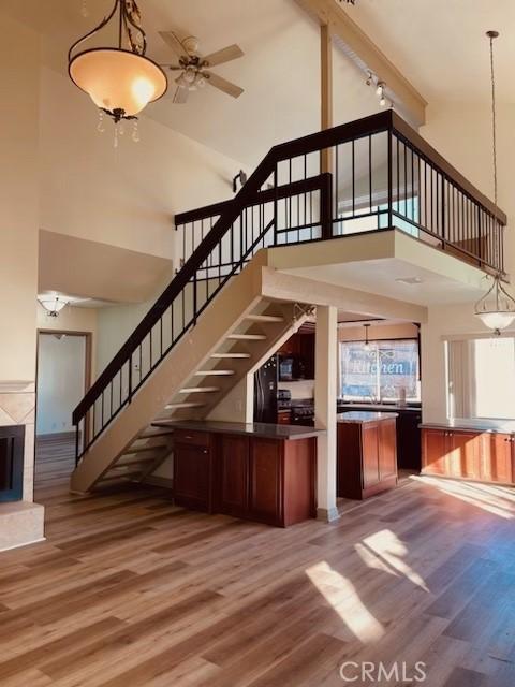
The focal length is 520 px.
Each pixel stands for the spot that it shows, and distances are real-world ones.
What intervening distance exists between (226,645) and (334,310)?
3.42 m

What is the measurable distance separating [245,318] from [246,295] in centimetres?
32

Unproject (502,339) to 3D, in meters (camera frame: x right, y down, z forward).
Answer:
(3.42, -0.05, 7.30)

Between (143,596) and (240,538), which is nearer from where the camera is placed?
(143,596)

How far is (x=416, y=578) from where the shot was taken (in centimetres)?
394

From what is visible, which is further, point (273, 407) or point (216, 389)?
point (273, 407)

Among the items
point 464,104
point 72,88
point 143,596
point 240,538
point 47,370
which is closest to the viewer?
point 143,596

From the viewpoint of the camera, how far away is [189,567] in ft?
13.5

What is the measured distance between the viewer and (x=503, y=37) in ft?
18.7

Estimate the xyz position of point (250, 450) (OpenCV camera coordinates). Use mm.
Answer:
(-72, 1105, 5414)

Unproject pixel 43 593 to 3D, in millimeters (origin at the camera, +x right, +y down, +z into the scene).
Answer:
(-1483, 1728, 3623)

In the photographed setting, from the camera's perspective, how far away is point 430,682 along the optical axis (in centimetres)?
260

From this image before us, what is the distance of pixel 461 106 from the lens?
24.2ft

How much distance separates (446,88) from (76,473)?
697 cm

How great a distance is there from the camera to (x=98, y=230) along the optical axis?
6.04 meters

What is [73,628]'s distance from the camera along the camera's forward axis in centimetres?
313

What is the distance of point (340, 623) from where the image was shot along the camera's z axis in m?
3.20

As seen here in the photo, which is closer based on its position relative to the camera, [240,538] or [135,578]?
[135,578]

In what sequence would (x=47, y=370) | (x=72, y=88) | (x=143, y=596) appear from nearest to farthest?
1. (x=143, y=596)
2. (x=72, y=88)
3. (x=47, y=370)

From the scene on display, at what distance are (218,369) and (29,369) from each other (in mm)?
2043

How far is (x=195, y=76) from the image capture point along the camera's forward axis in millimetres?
5062

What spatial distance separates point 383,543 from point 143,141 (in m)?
5.43

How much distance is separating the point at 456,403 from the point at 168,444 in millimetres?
4227
